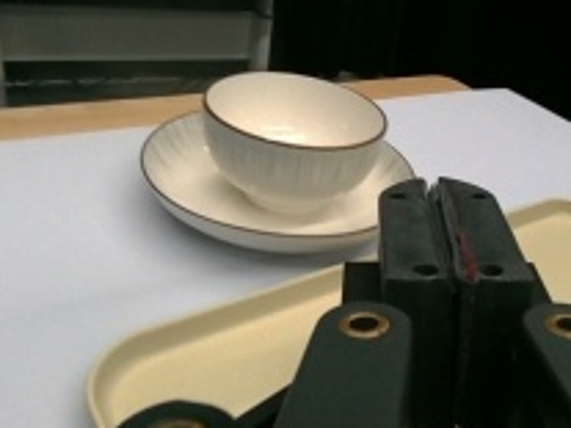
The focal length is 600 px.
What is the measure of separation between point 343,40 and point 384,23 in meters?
0.20

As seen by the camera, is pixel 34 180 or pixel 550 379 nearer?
pixel 550 379

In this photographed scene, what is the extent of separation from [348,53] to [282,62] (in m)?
0.30

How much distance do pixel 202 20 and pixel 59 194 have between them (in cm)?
157.8

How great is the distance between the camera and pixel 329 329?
7.1 centimetres

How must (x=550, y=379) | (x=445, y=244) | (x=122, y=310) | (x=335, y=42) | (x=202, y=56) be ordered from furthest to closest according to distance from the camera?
(x=335, y=42) → (x=202, y=56) → (x=122, y=310) → (x=445, y=244) → (x=550, y=379)

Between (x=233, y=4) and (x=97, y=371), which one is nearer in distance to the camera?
(x=97, y=371)

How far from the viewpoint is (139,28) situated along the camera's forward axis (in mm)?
1810

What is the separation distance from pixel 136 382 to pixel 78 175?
193 mm

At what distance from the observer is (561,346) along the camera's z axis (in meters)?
0.06

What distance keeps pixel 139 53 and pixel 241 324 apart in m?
1.69

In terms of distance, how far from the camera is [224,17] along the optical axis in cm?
189.2

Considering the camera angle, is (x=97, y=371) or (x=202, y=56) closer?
(x=97, y=371)

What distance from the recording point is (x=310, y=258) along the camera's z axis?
0.37 m

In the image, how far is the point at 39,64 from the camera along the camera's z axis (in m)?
2.13

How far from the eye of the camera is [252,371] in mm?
288

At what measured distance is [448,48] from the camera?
138.4 cm

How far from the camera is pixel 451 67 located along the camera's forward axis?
4.538 ft

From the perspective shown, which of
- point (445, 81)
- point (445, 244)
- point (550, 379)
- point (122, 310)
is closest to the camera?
point (550, 379)

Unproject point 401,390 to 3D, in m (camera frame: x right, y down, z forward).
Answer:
(0.012, 0.018, 0.059)

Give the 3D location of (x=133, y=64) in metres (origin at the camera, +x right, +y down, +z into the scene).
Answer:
(-0.528, -0.532, 2.216)

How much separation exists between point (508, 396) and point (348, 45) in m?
2.43

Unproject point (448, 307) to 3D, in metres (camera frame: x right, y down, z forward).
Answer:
(0.022, 0.013, 0.078)
